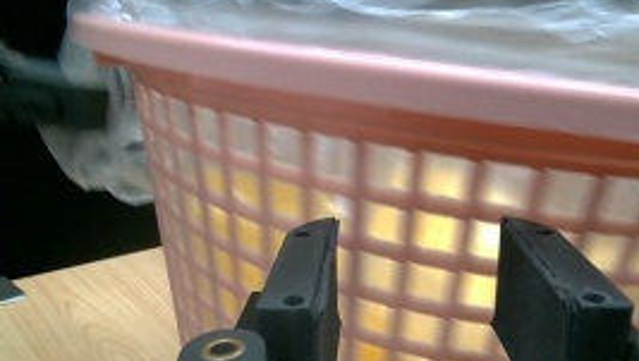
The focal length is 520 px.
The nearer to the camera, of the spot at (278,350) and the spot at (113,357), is the spot at (278,350).
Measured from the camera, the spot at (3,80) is 9 inches away.
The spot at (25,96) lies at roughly 9 inches from the camera.
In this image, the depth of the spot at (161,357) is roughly 17 inches.
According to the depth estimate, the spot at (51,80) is 9 inches from the camera.
